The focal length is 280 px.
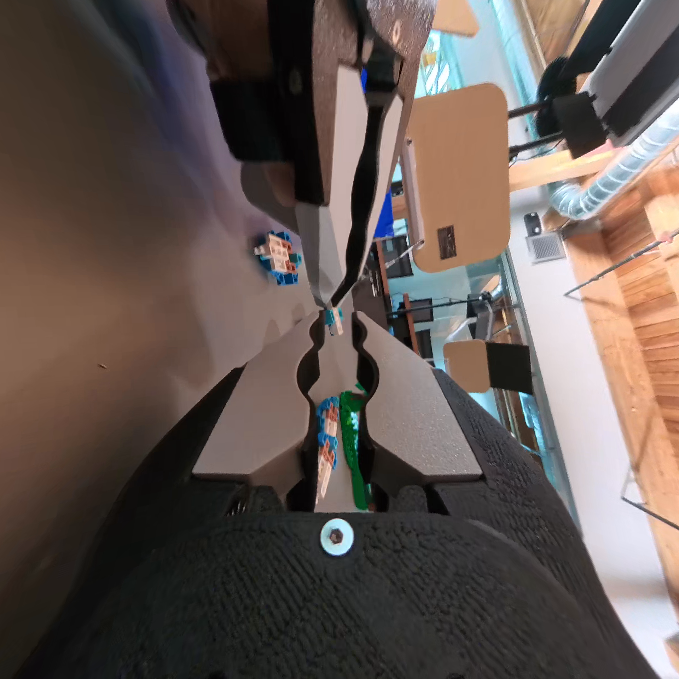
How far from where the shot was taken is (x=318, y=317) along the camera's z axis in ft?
0.409

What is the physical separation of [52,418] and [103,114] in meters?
0.100

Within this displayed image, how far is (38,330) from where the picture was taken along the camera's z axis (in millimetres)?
69

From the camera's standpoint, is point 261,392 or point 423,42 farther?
point 423,42

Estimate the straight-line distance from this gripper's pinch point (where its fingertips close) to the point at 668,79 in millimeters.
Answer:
878

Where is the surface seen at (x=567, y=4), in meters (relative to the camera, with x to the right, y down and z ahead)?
(2.807, -4.115, 3.503)

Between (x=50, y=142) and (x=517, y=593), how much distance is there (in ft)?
0.480

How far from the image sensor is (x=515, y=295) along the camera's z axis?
151.67 inches

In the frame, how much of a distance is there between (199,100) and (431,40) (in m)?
6.609

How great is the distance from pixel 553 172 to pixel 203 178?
11.573ft

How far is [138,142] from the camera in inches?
4.28

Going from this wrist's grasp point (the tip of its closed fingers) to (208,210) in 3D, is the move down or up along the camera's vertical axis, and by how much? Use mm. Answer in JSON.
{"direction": "up", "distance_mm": 53}

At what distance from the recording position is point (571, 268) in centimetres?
364.7

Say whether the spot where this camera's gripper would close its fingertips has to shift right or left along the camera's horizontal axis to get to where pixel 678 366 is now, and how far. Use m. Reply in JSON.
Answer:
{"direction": "right", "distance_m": 3.429}

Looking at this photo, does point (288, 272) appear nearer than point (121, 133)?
No

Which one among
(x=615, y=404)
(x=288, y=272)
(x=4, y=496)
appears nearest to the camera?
(x=4, y=496)

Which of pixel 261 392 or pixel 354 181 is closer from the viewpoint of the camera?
pixel 261 392

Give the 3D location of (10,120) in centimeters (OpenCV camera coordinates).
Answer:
(-8.2, -5.4, 7.1)

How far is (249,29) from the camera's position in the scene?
0.088 m

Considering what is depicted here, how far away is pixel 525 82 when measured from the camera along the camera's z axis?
128.45 inches

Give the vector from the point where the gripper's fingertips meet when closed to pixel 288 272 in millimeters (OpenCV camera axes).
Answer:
(-38, -37, 60)

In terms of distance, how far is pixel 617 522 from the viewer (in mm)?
3186

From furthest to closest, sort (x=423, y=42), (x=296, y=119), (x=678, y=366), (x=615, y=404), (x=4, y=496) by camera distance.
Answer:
(x=615, y=404)
(x=678, y=366)
(x=423, y=42)
(x=296, y=119)
(x=4, y=496)

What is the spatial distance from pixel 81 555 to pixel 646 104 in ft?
3.342

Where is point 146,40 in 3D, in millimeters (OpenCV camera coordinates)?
(-83, -129, 123)

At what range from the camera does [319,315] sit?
12.7 cm

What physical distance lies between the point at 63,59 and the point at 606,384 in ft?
15.381
